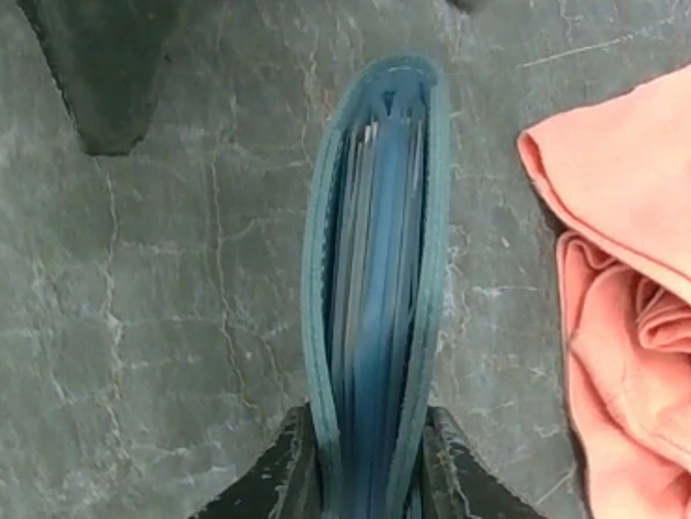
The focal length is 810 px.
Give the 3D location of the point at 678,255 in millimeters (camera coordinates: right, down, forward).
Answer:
(116, -1, 277)

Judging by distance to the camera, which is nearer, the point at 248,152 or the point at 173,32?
the point at 173,32

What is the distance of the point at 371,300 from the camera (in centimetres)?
13.5

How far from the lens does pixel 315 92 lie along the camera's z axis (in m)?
0.26

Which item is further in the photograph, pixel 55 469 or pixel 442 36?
pixel 442 36

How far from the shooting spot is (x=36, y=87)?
216 millimetres

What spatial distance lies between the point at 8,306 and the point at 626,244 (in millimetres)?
200

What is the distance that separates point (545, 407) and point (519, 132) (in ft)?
0.33

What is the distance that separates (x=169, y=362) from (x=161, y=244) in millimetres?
32

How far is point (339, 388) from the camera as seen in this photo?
13.5cm

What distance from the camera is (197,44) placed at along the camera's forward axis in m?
0.24

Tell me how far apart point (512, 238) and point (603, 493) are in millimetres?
98

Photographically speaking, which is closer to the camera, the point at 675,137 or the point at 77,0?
the point at 77,0

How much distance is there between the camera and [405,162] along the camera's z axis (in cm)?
14.3

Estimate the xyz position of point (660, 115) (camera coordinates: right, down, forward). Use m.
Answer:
(0.131, -0.060, 0.337)

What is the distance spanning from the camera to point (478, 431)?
271 mm

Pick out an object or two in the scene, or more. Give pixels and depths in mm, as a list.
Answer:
- card holder [373, 237]: 139 mm

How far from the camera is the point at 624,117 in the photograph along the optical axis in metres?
0.33
